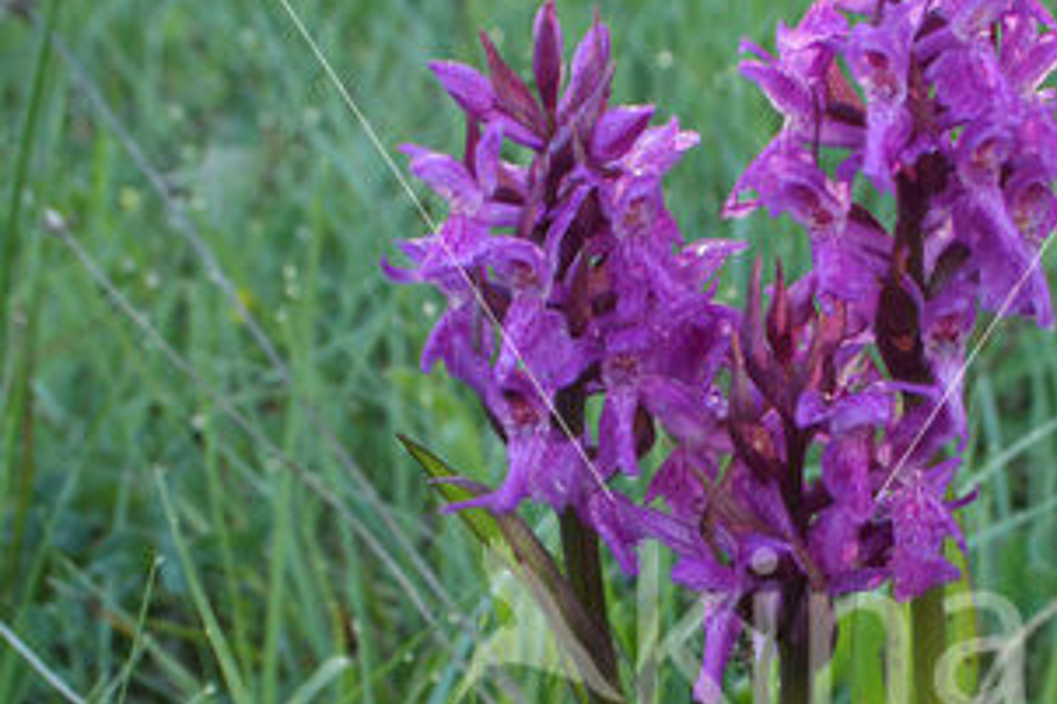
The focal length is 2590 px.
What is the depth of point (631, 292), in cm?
37.9
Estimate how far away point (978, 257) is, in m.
0.388
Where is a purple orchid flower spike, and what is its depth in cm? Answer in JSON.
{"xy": [561, 274], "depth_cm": 38.1}
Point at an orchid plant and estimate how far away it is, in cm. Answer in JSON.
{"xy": [782, 565], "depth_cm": 39.0}
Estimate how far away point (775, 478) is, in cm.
38.7
